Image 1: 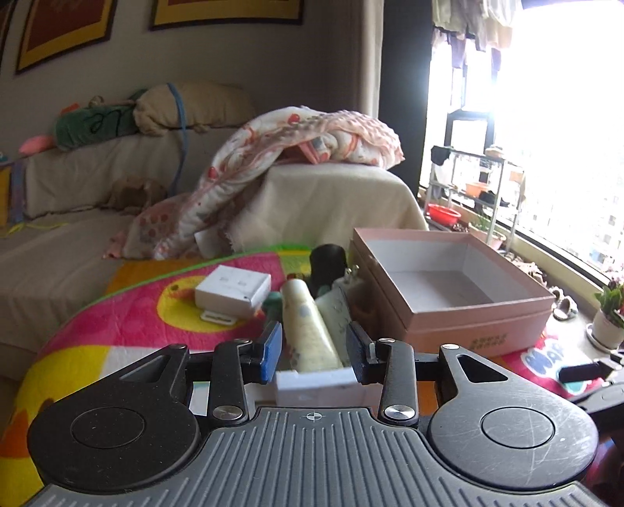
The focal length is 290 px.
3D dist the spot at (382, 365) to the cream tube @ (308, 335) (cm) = 14.3
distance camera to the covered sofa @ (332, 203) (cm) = 47.4
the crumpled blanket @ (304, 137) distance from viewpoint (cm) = 45.8
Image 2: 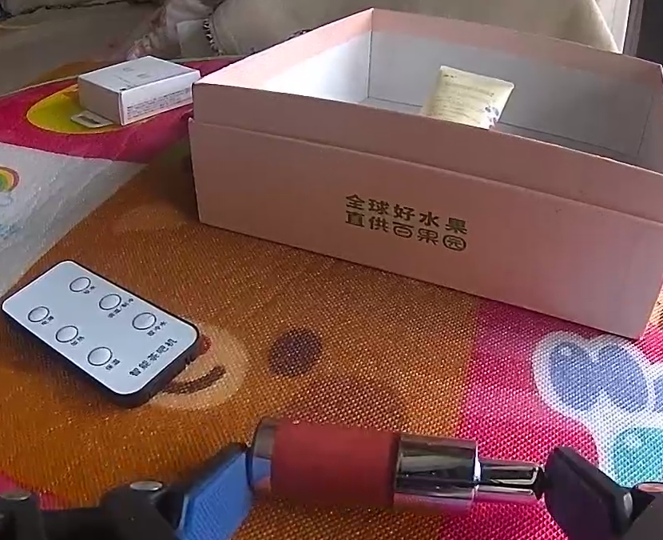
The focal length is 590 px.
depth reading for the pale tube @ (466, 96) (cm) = 31.0
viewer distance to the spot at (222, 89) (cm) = 23.1
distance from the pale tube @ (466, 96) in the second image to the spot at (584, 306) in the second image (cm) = 14.9
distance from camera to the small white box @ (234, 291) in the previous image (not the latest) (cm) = 30.3
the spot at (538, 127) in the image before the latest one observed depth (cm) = 171.5
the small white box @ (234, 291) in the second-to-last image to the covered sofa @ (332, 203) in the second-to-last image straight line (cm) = 24.1
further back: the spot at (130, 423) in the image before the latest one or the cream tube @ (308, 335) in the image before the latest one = cream tube @ (308, 335) in the image before the latest one
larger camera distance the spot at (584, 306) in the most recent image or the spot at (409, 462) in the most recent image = spot at (584, 306) in the most recent image
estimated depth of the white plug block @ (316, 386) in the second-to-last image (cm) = 16.8
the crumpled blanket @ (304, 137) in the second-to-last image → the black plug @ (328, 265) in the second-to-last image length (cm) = 23.6
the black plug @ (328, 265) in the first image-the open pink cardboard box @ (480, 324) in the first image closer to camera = open pink cardboard box
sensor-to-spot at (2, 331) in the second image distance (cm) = 21.2
